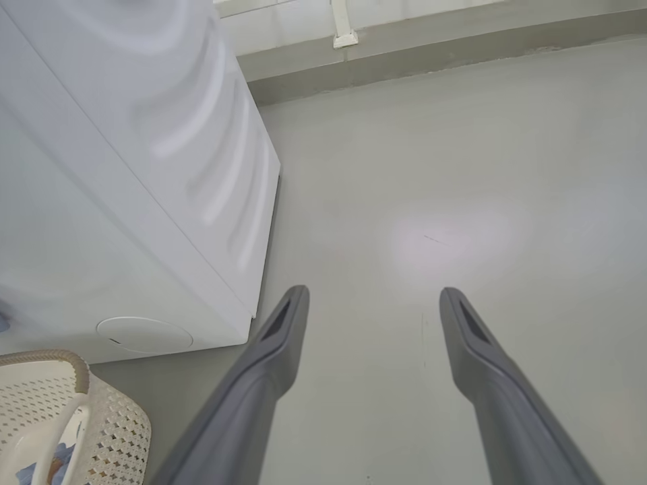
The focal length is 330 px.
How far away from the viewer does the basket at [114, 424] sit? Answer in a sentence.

The range from the camera to the basket at [114, 424] is 14.0 inches.

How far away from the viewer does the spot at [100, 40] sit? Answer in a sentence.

The range from the camera to the spot at [100, 40] is 10.8 inches.

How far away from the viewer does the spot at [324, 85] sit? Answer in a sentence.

The range from the camera to the spot at [324, 85] is 33.4 inches.

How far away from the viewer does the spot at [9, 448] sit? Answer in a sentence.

The range from the camera to the spot at [9, 448] is 17.9 inches.

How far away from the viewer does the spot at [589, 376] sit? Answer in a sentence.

The range from the camera to the spot at [589, 376] is 12.1 inches.

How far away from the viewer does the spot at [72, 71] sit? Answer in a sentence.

The range from the camera to the spot at [72, 71] is 9.7 inches.

